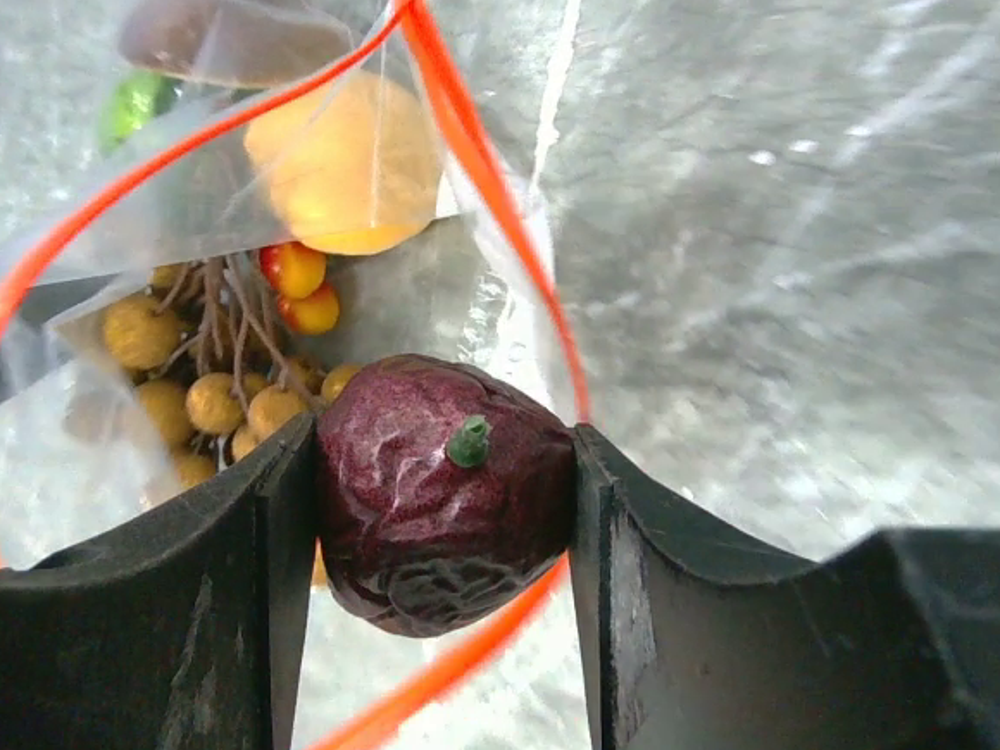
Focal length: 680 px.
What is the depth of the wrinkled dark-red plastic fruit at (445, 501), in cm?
13.0
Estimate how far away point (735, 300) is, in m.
0.197
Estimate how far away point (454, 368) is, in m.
0.137
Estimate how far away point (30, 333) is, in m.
0.229
